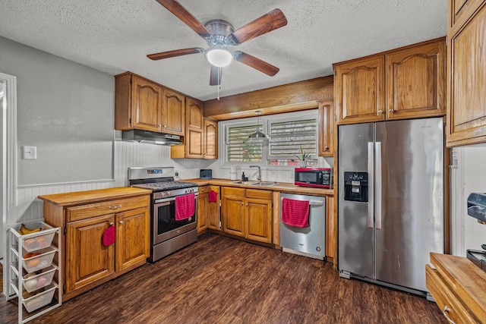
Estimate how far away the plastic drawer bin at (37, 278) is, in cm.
189.5
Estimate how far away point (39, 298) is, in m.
1.882
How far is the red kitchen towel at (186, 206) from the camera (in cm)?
312.4
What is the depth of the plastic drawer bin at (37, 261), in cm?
189.6
